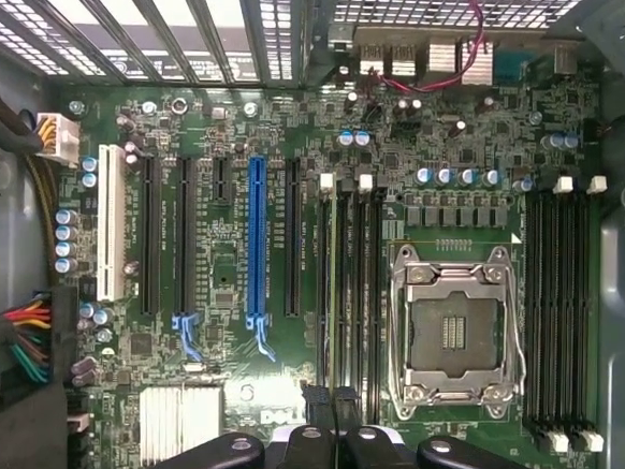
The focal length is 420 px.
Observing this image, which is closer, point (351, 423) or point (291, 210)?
point (351, 423)

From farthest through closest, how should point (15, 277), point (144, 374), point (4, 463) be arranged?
1. point (144, 374)
2. point (15, 277)
3. point (4, 463)

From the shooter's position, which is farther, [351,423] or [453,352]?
[453,352]

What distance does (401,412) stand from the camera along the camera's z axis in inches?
9.70

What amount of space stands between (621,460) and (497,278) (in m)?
0.124

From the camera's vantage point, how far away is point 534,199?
0.252m

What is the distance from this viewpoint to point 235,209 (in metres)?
0.246

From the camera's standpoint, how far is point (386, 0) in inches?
7.64

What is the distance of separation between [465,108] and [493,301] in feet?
0.379

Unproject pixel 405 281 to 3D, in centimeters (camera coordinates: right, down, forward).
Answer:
(5.4, 2.8, 24.6)

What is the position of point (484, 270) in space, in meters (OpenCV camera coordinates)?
(0.101, 0.022, 0.248)

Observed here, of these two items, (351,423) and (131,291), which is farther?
(131,291)

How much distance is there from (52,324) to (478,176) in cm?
25.1

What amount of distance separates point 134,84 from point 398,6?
15.2cm

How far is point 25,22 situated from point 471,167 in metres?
0.234

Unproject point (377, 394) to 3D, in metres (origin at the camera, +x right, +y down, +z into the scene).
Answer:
(0.038, 0.094, 0.245)

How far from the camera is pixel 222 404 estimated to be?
24.2cm

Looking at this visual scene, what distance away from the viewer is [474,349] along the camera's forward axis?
9.74 inches

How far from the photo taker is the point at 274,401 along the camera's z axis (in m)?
0.244

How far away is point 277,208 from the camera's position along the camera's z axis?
24.6 centimetres

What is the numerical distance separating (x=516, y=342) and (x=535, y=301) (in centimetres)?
2.7

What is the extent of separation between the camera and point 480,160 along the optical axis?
25.3 centimetres

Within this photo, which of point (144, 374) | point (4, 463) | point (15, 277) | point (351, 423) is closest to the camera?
point (351, 423)
